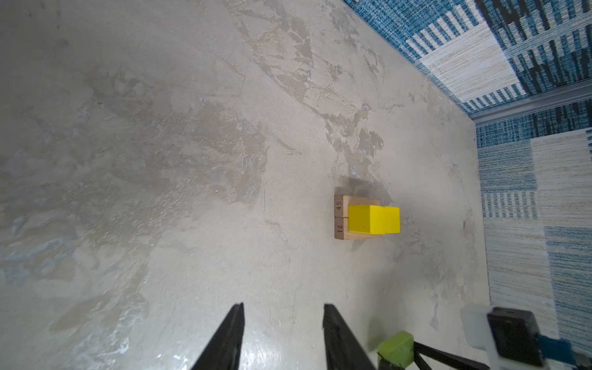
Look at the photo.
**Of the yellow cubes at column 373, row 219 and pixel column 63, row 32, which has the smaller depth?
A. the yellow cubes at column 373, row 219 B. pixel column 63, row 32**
B.

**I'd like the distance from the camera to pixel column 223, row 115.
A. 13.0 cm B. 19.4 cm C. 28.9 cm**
B.

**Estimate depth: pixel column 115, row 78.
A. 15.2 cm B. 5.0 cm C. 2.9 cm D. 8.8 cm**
A.

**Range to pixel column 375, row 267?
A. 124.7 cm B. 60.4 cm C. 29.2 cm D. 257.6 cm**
C.

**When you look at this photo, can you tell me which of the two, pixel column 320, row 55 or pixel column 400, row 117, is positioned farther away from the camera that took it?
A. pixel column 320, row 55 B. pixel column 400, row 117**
B.

